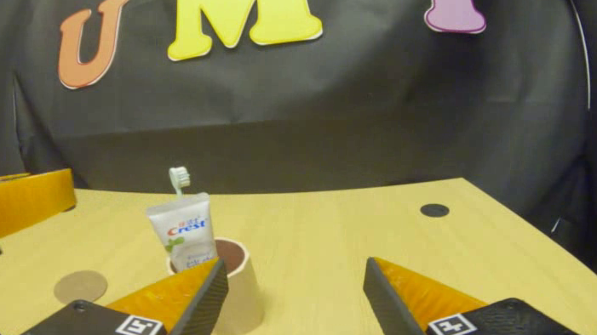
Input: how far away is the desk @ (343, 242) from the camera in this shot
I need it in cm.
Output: around 37.1 centimeters
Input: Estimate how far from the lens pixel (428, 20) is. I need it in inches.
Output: around 16.1 inches
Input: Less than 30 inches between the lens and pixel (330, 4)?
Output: yep
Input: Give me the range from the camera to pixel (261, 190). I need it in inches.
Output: around 22.7 inches
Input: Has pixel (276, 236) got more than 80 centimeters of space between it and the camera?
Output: nope
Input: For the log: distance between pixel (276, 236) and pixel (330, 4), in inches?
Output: around 19.5 inches
